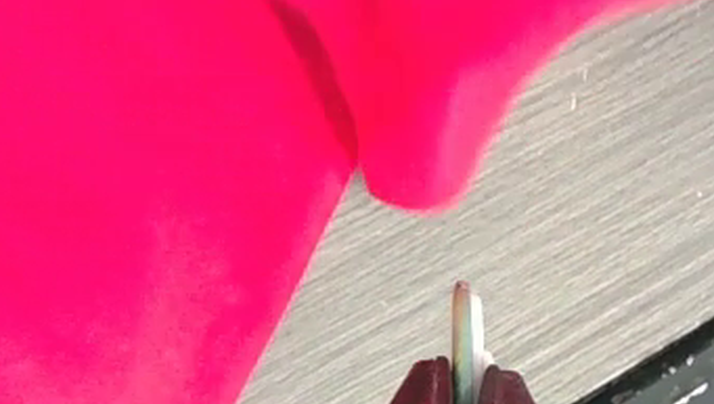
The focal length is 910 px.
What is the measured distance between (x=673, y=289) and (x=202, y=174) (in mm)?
196

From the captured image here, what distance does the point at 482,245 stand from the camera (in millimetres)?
315

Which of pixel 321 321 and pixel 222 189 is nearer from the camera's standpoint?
pixel 222 189

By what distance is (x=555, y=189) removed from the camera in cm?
31.8

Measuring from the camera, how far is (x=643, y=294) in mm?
346

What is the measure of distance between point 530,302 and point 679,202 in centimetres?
7.2

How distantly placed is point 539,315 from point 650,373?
0.07 metres

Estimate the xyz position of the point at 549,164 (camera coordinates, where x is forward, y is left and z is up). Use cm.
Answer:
(31.4, -6.8, 1.3)

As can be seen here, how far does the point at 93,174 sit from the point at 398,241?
0.10 meters

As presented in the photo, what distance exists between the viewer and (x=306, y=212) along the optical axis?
28.2 centimetres

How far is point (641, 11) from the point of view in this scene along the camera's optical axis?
308 mm

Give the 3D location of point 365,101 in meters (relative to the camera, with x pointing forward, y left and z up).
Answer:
(0.262, -0.003, 0.028)

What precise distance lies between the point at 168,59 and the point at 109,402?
0.323 ft

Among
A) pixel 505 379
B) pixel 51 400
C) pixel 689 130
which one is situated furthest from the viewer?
pixel 689 130

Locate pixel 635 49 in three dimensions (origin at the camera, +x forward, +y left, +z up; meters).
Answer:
(0.311, -0.098, 0.054)

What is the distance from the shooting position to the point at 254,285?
282 mm

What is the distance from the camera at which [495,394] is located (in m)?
0.12

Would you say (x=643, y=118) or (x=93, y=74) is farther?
(x=643, y=118)

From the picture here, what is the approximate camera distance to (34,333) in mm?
246

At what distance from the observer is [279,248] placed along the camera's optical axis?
0.924 ft

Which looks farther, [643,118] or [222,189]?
[643,118]

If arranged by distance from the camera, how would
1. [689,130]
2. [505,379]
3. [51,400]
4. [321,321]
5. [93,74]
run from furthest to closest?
[689,130], [321,321], [51,400], [93,74], [505,379]

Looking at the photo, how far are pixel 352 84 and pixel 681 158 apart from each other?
0.14 metres
